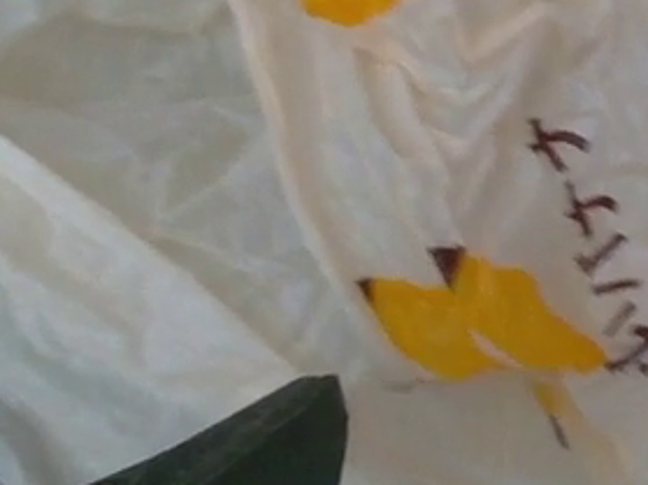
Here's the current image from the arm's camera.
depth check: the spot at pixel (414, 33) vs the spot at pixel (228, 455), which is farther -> The spot at pixel (414, 33).
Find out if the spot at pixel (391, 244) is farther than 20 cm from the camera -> No.
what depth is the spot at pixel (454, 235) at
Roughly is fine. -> 15 cm.
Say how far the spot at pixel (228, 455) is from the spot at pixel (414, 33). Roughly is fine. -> 6 cm.
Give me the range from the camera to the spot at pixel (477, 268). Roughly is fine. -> 15 cm.
